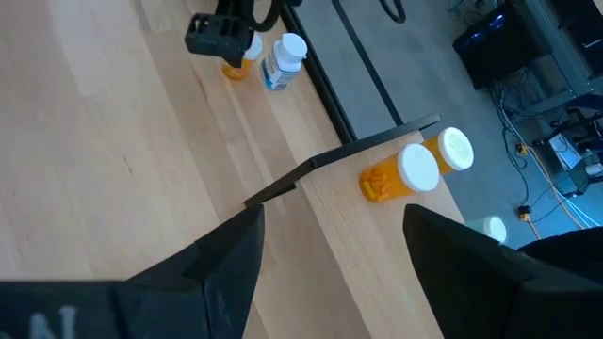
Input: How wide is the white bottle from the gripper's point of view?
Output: around 5.1 cm
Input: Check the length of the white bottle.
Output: around 9.0 cm
